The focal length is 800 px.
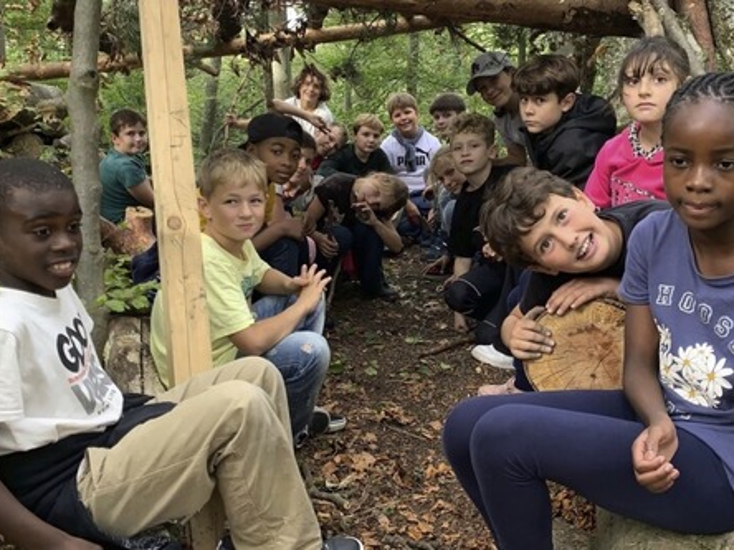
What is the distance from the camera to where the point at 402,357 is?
5.08 meters

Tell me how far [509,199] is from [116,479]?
1.53 metres

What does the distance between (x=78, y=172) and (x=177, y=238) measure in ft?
2.82

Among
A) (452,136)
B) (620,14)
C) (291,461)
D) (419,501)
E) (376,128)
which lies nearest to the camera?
(291,461)

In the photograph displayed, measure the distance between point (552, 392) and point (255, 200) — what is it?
5.27ft

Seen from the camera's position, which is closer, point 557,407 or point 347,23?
point 557,407

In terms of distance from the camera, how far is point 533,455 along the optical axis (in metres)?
2.18

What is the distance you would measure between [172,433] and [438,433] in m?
2.03

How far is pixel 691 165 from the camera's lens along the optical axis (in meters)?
1.91

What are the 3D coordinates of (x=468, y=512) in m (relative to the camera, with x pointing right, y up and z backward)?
(0.43, -1.01, -3.39)

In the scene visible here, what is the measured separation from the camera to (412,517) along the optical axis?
3.35 metres

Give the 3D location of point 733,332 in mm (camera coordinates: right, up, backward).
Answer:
(935, -148, -2000)

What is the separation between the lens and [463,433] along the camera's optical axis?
96.4 inches

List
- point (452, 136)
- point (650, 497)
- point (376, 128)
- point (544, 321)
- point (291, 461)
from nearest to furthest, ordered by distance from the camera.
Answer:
point (650, 497)
point (291, 461)
point (544, 321)
point (452, 136)
point (376, 128)

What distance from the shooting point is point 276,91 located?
32.7 feet

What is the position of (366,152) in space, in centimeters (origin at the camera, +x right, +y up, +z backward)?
(-1, 107, -702)

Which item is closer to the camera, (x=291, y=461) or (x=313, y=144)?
(x=291, y=461)

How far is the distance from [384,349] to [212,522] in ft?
8.65

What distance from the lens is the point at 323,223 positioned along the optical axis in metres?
5.89

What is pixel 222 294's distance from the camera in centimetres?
326

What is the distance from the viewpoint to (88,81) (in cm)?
348

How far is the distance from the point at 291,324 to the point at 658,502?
1.70 metres

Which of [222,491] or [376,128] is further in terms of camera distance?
[376,128]
